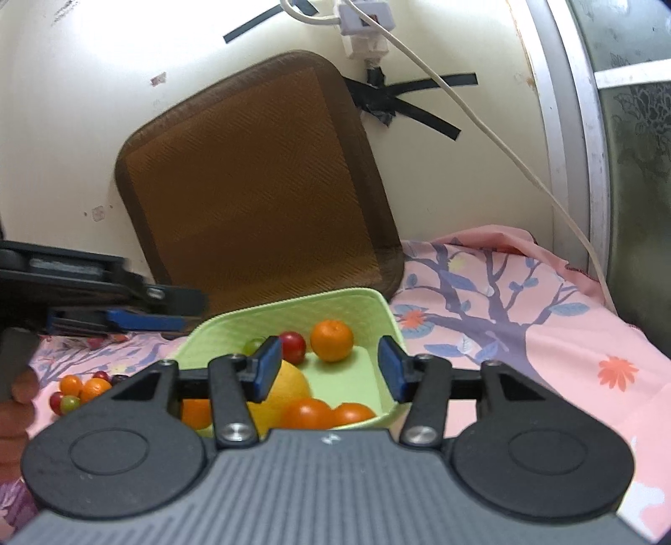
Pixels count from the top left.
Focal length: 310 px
Estimate the distance from the camera to point (x=136, y=65). [inches] Round it. Answer: 14
Range to point (x=322, y=23), in inches? Round it. Answer: 11
Judge whether point (x=575, y=345) lies more than 5 in away from the camera. Reply YES or NO. Answer: YES
camera to point (x=440, y=367) distance pls
[inches] Round it. Answer: 3
What is the depth value of point (x=357, y=395), in inches? Round it. Answer: 8
How far away does point (x=191, y=275) sit from the point where this was shot, in inches? Round it. Answer: 18
Point (x=186, y=237) is how far from the camera, in inches? Round it. Answer: 17
